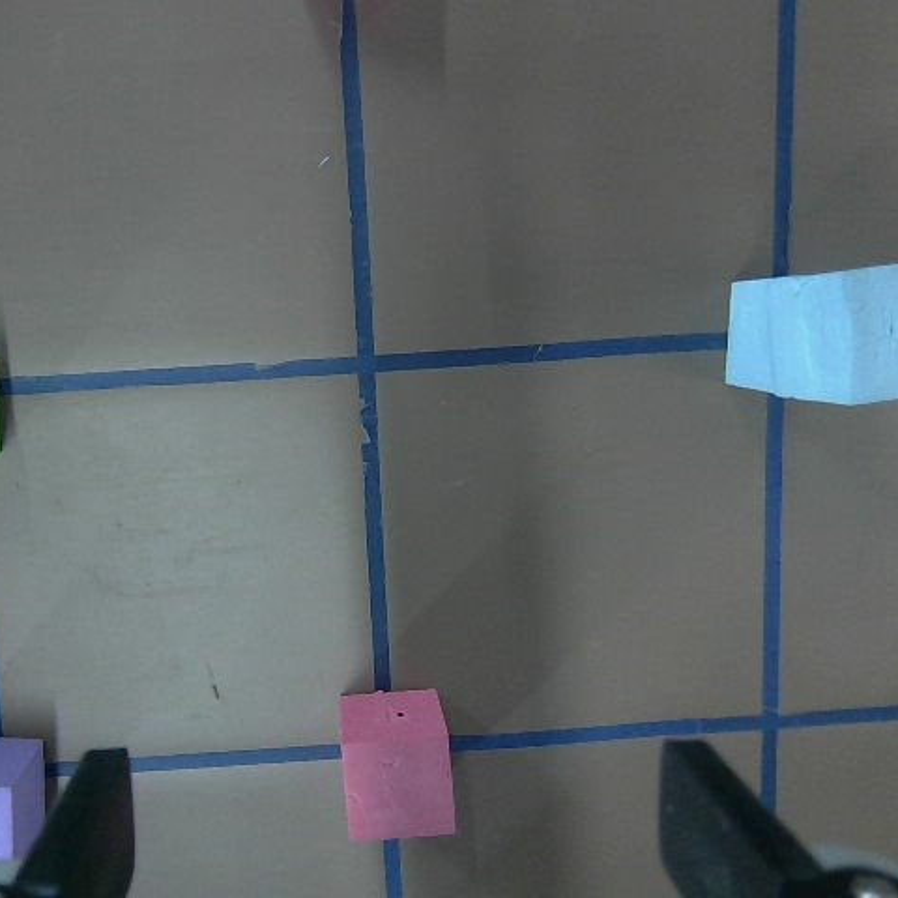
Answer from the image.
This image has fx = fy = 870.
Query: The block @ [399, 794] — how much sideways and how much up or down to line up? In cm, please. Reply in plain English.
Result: Adjust 2.7 centimeters right and 16.6 centimeters down.
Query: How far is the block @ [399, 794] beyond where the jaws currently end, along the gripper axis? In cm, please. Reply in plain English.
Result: 30.2 centimeters or so.
